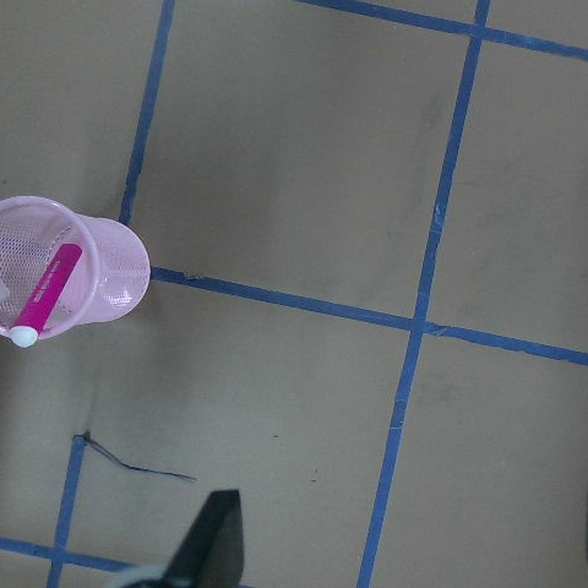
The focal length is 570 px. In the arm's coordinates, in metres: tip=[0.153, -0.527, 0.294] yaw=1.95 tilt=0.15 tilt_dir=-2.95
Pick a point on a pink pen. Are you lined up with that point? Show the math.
Pink pen: pixel (32, 319)
Spot straight below the gripper: (377, 383)
Gap right in the image: about -0.213 m
Gap up in the image: about 0.056 m
Image right, in the arm's axes = (cos(yaw), sin(yaw)) = (cos(1.95), sin(1.95)) = (-0.370, 0.929)
Image up, in the arm's axes = (-sin(yaw), cos(yaw)) = (-0.929, -0.370)
Move = gap right * image right + gap up * image up = -0.213 * (-0.370, 0.929) + 0.056 * (-0.929, -0.370) = (0.027, -0.219) m
Goal = tip + move = (0.153, -0.527) + (0.027, -0.219) = (0.180, -0.746) m
Length of the move = sqrt(0.027^2 + (-0.219)^2) = 0.221 m
Lined up (within 0.02 m)? 0.221 >= 0.02, so no
